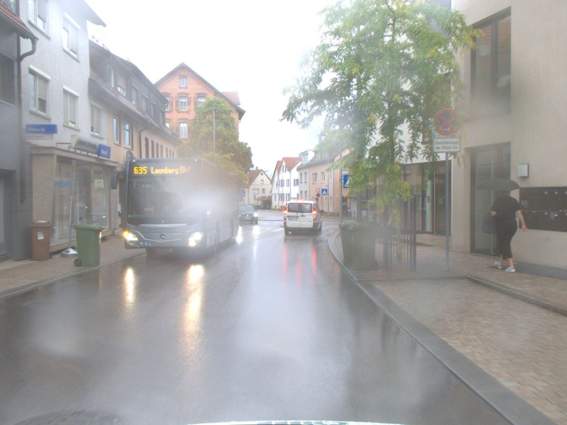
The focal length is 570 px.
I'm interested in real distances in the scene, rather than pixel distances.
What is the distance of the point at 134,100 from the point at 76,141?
1732cm

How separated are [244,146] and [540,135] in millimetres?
50367

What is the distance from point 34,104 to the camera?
58.2 feet

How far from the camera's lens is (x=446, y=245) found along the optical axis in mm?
17809

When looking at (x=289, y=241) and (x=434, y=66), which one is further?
(x=289, y=241)

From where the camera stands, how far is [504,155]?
1624cm

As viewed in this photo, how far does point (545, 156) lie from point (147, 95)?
30.5 m

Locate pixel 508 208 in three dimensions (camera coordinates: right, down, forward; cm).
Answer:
(478, -9, 1225)

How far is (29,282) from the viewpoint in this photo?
39.1ft

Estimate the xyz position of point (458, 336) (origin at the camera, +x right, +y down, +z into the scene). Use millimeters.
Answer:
(2097, 1413, 6906)

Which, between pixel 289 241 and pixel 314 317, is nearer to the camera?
pixel 314 317

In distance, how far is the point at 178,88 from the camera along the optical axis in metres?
68.1

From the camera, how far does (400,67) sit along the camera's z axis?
12.0 meters

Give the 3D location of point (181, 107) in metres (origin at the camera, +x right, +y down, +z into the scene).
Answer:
(-12.21, -12.07, 68.44)

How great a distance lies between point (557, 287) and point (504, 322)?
2972mm

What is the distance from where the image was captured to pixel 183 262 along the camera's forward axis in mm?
17182

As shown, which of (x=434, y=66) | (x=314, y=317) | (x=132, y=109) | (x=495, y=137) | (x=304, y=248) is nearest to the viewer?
(x=314, y=317)

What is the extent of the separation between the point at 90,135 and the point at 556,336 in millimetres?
20715

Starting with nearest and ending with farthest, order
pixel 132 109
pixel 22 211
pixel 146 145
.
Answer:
pixel 22 211
pixel 132 109
pixel 146 145

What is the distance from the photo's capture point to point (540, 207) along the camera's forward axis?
13145 millimetres

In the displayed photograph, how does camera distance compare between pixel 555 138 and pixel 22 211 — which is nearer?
pixel 555 138

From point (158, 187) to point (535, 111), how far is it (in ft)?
34.6

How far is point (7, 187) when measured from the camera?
51.0 ft
